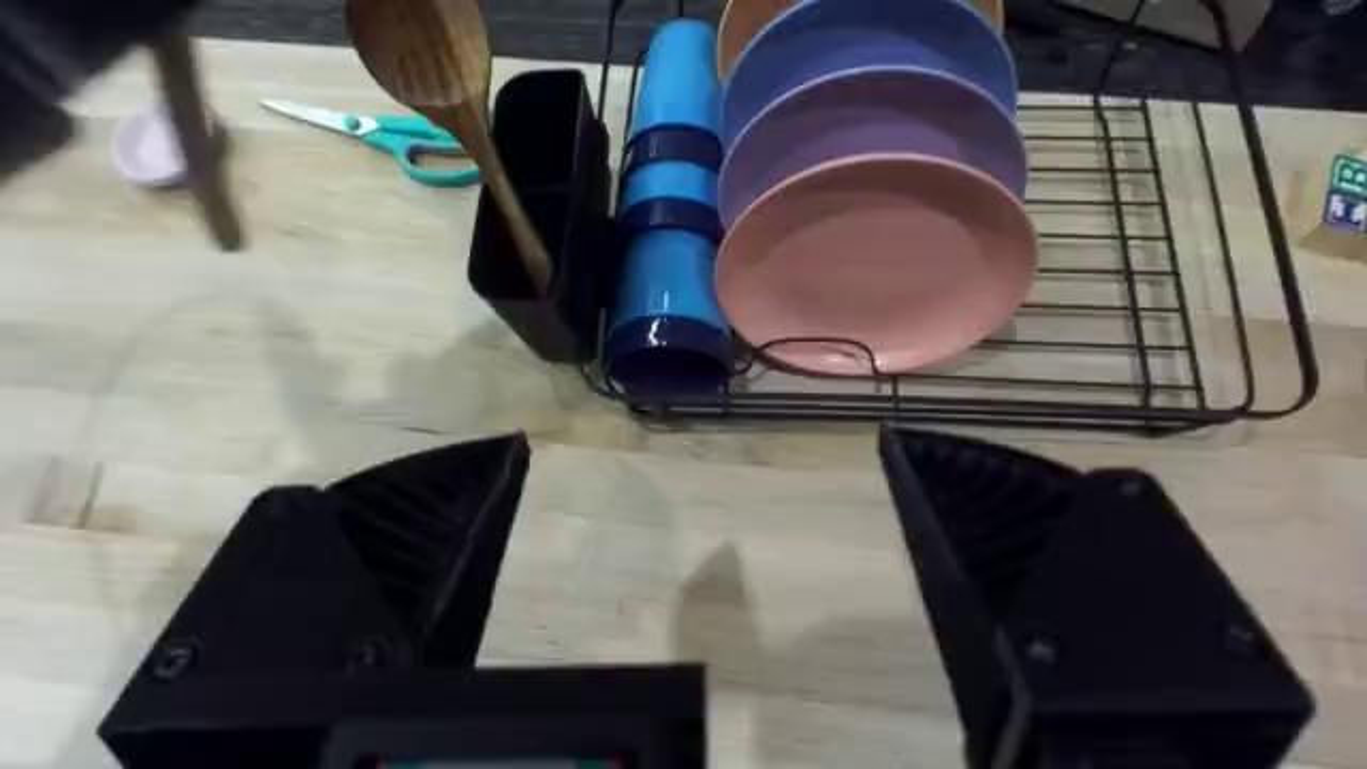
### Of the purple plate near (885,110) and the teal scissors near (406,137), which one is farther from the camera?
the teal scissors

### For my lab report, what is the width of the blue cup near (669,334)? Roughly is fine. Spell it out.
six centimetres

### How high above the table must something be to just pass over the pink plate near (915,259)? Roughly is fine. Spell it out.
seventeen centimetres

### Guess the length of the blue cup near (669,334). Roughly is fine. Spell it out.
ten centimetres

